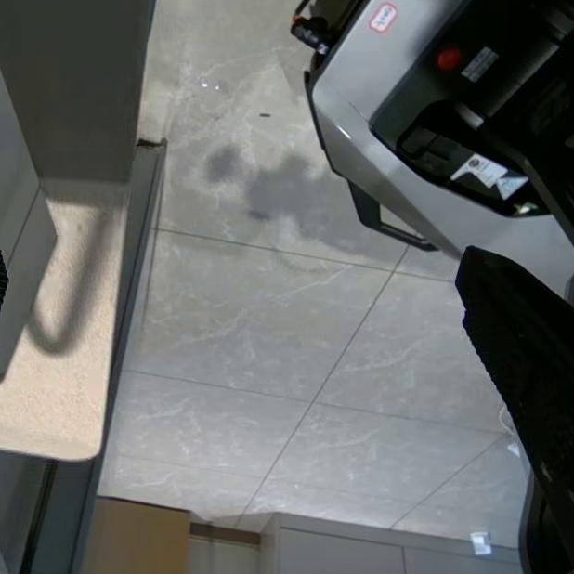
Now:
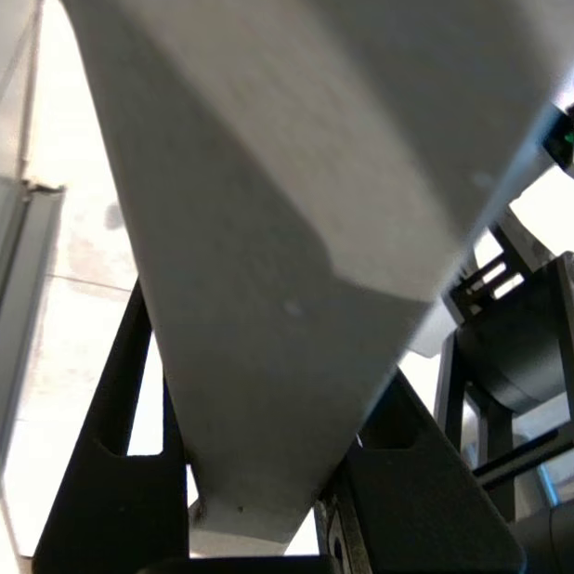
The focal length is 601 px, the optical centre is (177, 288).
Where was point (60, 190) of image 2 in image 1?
[162, 148]
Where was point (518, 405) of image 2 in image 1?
out of view
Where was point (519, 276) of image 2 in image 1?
out of view
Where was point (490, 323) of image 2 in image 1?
out of view
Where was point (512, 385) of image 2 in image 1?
out of view
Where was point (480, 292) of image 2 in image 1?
out of view
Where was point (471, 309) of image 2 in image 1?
out of view
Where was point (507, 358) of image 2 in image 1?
out of view
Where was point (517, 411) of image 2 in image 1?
out of view
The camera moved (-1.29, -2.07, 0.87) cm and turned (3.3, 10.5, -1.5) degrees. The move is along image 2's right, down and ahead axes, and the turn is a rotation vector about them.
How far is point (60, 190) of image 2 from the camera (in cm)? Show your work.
Same point in image 1: (162, 148)
Lens distortion: small
With the camera's turn undone = (162, 148) rotated by (-3.3, -10.5, 1.5) degrees = (54, 180)
Parallax in y = 180 − 190 = -10 px
Pixels from centre = 180 − 288 = -108 px
Depth = (focal length × move down − pixels from centre × move ahead) ÷ parallax = (601 × (-2.07) − (-108) × 0.87) ÷ (-10) = (-1244.07 − (-93.96)) ÷ (-10) = -1150.11 ÷ (-10) = 115.0 cm
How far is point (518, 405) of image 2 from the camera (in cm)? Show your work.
Same point in image 1: out of view, so can't triangulate
Depth by eye ≈ 66.0 cm
